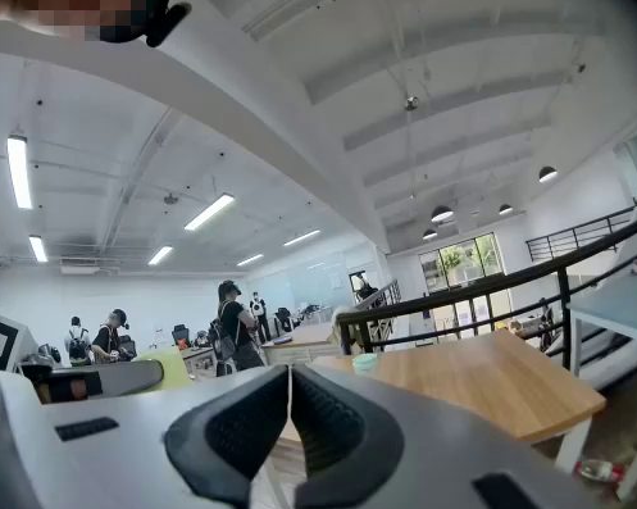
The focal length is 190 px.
Please report the distance between the lens and pixel column 410, row 276.
[1] 12.9 meters
[2] 6.1 meters

2

Check whether the distance from the camera to pixel column 215, row 258 exceeds 12 meters.
[1] No
[2] Yes

1

What's farther from the viewpoint: the cup seen at column 364, row 363 or pixel column 135, row 269?
[1] pixel column 135, row 269
[2] the cup seen at column 364, row 363

1

From where this photo was taken, how far away is pixel column 214, row 110?
[1] 3.3 meters
[2] 0.8 meters
[3] 1.6 meters
[4] 0.4 meters

2

How far is pixel column 241, row 254 from me, looking through this camera?
[1] 4.4 meters
[2] 3.0 meters
[3] 6.4 meters

3

Distance between pixel column 241, row 254 and pixel column 214, row 110 please
[1] 13.0 meters
[2] 8.9 meters
[3] 18.9 meters
[4] 6.1 meters

4

Is pixel column 171, row 272 at less than 8 meters from the camera?
[1] Yes
[2] No

1

